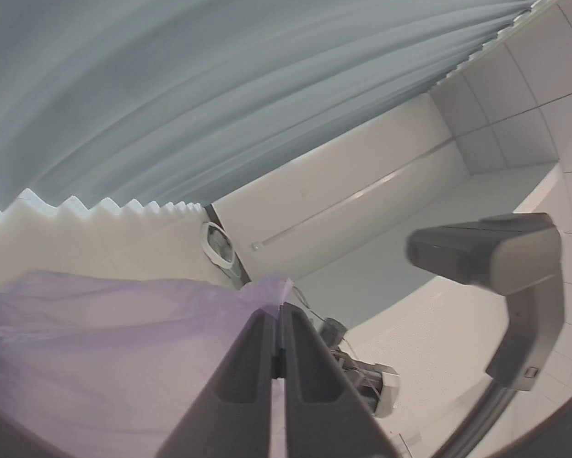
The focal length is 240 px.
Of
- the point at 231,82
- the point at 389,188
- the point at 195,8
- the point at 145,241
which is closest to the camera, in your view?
the point at 195,8

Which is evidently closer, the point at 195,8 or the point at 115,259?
the point at 195,8

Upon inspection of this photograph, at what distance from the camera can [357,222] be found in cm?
227.5

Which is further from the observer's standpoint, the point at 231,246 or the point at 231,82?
the point at 231,246

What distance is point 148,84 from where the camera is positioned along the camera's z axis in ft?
1.220

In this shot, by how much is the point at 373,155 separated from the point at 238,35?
2033mm

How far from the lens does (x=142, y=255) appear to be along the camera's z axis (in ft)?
3.725

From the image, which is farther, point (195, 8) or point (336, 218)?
point (336, 218)

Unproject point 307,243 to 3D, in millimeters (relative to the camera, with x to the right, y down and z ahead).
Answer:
(205, 146, 2316)

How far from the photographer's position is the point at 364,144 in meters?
2.106

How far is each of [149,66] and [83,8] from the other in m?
0.178

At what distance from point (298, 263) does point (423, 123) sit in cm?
186.8

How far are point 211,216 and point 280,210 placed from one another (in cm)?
67.5

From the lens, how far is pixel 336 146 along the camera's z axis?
83.17 inches

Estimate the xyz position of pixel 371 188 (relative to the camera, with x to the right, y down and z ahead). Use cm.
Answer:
(82.4, -36.7, 220.3)

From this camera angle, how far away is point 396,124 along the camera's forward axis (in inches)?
80.81

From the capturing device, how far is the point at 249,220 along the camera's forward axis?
89.01 inches

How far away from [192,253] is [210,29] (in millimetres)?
1545

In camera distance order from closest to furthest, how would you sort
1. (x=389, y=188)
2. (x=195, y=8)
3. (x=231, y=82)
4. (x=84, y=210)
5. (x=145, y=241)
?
(x=195, y=8) < (x=231, y=82) < (x=84, y=210) < (x=145, y=241) < (x=389, y=188)

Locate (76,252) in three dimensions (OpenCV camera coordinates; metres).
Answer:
(-0.802, 0.125, 0.731)

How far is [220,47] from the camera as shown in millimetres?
363

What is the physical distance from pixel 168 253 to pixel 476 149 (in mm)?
2629

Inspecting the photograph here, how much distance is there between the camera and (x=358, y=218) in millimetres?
2266
